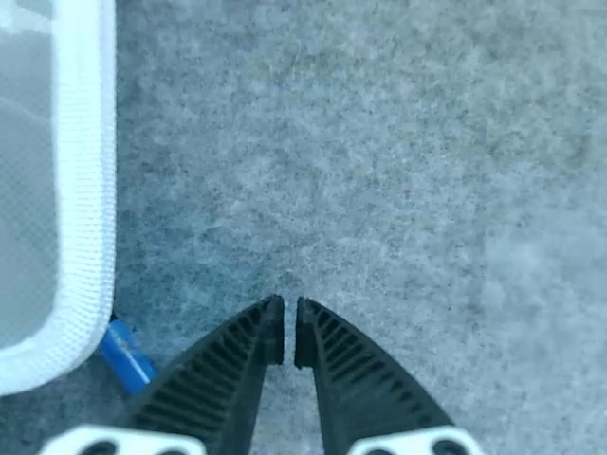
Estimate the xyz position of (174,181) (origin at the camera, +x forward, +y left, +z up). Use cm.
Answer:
(14.1, 4.6, 1.5)

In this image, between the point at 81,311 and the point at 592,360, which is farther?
the point at 592,360

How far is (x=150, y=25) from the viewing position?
0.491 ft

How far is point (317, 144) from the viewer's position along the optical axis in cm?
14.5

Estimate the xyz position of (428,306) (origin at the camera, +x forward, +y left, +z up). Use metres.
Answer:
(0.138, -0.036, -0.025)

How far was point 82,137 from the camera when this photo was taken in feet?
0.339

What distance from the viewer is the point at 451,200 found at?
0.473ft

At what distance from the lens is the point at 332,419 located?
83mm

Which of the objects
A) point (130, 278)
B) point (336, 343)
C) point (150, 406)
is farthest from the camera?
point (130, 278)

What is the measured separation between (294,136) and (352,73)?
31mm

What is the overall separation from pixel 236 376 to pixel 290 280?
4.6 cm

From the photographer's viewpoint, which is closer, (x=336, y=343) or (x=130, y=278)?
(x=336, y=343)

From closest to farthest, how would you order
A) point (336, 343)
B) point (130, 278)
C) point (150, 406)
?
point (150, 406) → point (336, 343) → point (130, 278)

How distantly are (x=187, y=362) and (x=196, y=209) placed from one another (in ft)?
0.188

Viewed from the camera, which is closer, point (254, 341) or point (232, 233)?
point (254, 341)

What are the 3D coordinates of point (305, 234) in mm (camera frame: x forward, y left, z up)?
(140, 3, -2)

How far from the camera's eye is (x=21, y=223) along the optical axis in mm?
127

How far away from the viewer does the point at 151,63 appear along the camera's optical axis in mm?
147

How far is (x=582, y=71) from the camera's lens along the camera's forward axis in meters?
0.153

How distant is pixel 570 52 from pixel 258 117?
11.5 centimetres

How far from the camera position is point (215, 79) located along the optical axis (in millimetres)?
148

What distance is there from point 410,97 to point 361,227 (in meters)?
0.049

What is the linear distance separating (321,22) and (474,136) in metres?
0.068
